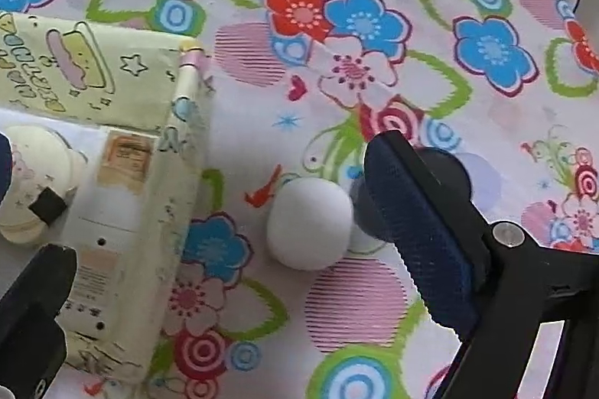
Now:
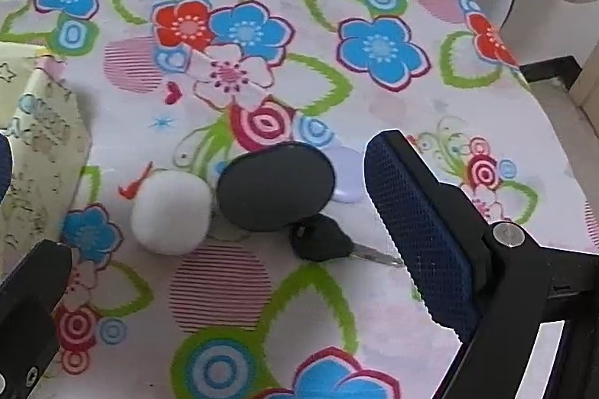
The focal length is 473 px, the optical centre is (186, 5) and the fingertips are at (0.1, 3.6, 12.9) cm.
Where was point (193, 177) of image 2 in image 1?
[327, 184]
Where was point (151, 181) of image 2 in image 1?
[284, 188]
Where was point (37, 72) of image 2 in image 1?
[187, 69]
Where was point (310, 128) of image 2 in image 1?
[437, 132]
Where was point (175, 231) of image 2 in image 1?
[315, 245]
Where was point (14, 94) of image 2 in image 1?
[145, 91]
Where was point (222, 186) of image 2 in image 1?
[362, 195]
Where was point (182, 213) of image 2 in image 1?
[322, 225]
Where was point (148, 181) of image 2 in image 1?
[280, 188]
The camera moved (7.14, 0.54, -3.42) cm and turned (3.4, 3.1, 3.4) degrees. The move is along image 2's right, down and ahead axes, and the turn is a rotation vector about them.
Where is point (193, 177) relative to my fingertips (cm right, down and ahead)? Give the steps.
Same point in image 1: (327, 184)
Lens distortion: too large to triangulate
Depth ≈ 27.5 cm
Right of the camera ≈ 0.4 cm
Down from the camera ≈ 10.5 cm
Offset = (right, down, depth) − fingertips = (0.4, 10.5, 27.5) − (0.1, 3.6, 12.9) = (0.3, 6.9, 14.6) cm
Between the fingers? no
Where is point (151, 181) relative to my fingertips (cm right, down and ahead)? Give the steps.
Same point in image 1: (284, 188)
Lens distortion: too large to triangulate
Depth ≈ 27.3 cm
Right of the camera ≈ -2.2 cm
Down from the camera ≈ 10.7 cm
Offset = (right, down, depth) − fingertips = (-2.2, 10.7, 27.3) − (0.1, 3.6, 12.9) = (-2.3, 7.1, 14.4) cm
Between the fingers? no
